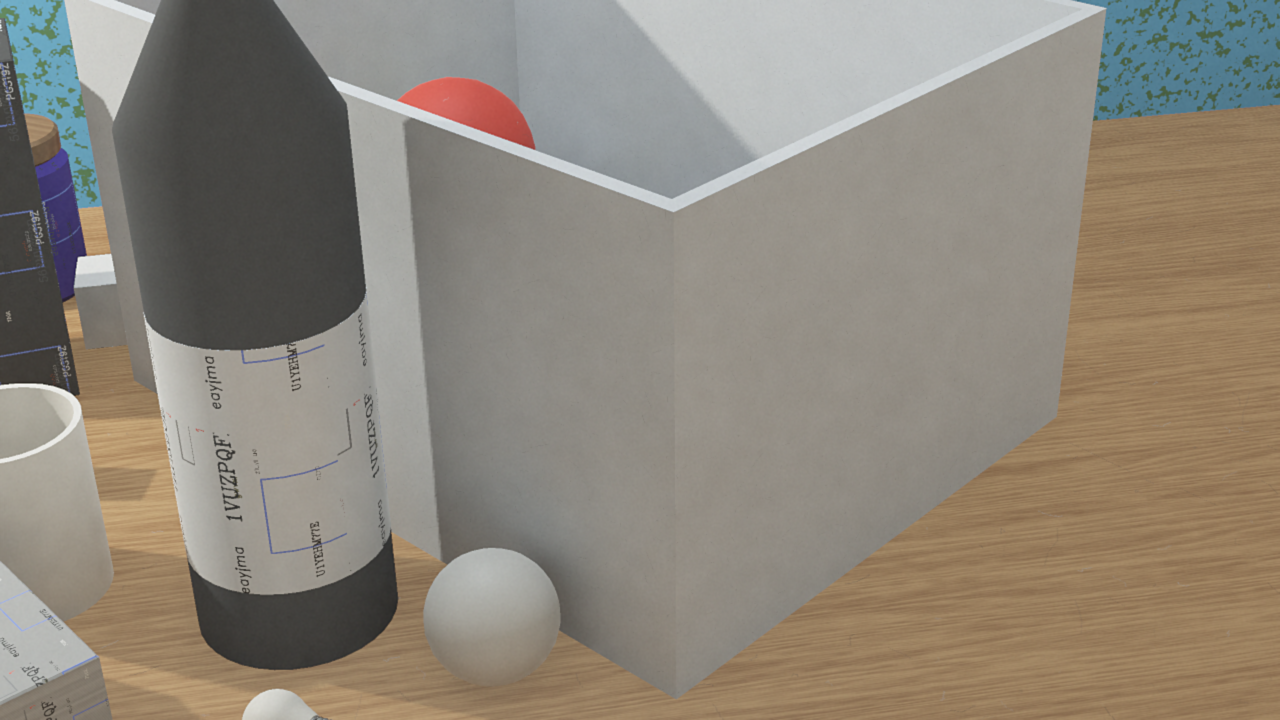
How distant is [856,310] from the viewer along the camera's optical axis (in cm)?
71.4

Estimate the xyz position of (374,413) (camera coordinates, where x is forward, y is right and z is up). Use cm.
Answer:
(71.2, -11.0, -2.2)

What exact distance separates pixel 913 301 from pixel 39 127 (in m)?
0.543

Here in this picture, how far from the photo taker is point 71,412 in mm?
761

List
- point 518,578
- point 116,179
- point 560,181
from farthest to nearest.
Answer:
point 116,179 → point 518,578 → point 560,181

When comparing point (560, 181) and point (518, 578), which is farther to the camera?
point (518, 578)

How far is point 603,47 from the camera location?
1.018 m

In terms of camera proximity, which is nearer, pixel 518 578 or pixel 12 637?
pixel 12 637

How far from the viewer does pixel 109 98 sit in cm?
84.8

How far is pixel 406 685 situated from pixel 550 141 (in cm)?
45.8

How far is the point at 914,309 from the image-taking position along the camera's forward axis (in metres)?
0.750

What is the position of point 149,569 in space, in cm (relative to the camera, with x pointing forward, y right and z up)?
(79.3, -22.7, -9.7)

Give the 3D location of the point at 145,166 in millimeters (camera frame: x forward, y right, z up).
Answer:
(624, -180, 70)

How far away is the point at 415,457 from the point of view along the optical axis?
2.550ft

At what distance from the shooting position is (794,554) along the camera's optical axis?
0.742 metres

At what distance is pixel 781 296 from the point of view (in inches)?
26.34

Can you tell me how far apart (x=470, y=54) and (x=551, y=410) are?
0.413 metres

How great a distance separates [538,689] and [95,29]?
389 millimetres

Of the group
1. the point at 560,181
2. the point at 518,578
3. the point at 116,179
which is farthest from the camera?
the point at 116,179

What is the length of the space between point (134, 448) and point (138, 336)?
0.230 ft

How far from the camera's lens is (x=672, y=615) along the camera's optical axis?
2.260 feet

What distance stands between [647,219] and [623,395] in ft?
0.260

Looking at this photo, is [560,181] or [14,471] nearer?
[560,181]
